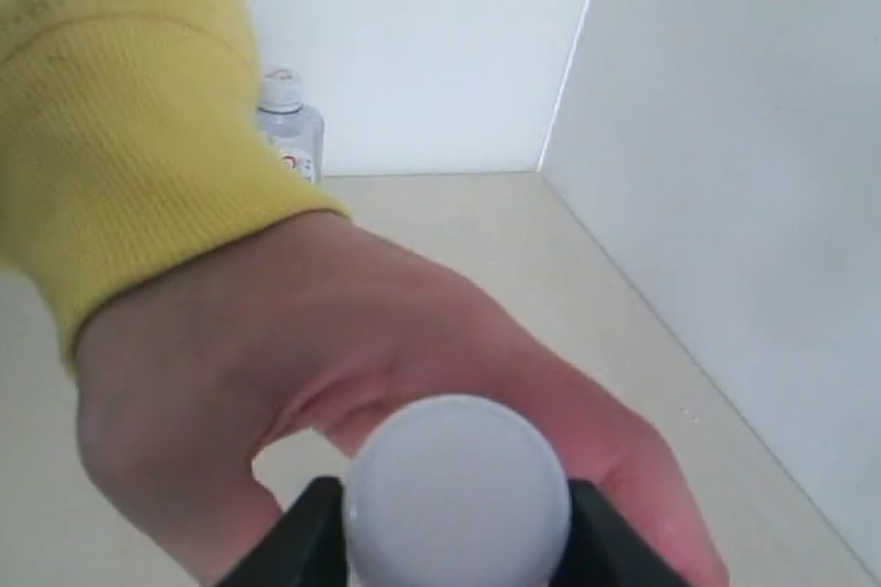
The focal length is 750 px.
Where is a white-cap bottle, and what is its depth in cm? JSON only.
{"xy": [455, 501], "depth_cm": 10.2}
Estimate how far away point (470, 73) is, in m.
0.843
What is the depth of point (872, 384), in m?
0.540
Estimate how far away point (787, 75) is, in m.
0.585
